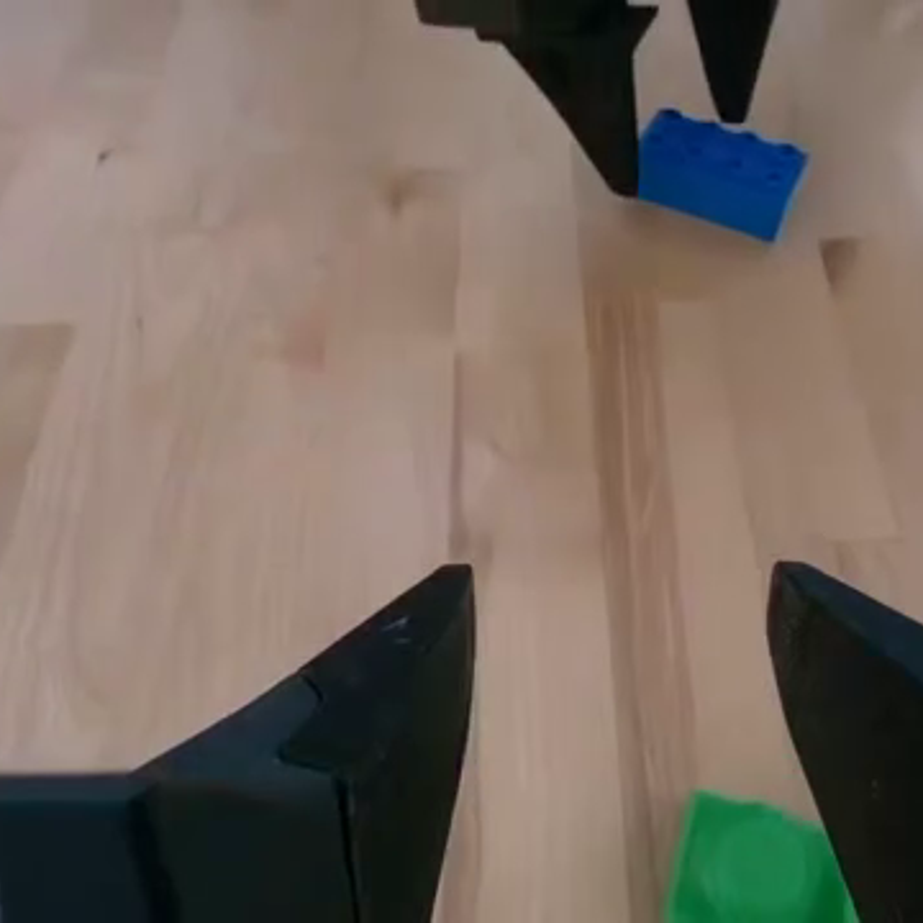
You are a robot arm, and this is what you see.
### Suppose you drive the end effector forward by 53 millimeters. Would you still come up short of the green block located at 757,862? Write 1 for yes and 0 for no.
0

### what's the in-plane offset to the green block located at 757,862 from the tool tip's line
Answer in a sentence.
Lining the jaws up with the green block located at 757,862 requires a translation of 35 millimeters right and 83 millimeters down.

